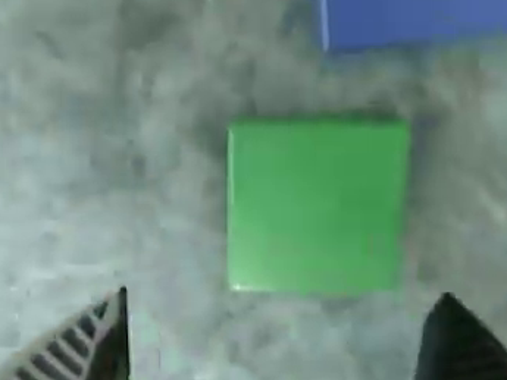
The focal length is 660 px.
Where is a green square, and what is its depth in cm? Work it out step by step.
Location: (316, 194)
Edge pixels: (228, 206), (401, 206)
Size in the image = 401 − 228 = 173 px
Physical size ≈ 3.1 cm
Distance from the camera = focal length × physical size / size in the image = 660 × 3.1 / 173 = 11.8 cm
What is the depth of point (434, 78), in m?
0.117
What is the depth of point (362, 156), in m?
0.115
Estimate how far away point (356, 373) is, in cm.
14.5
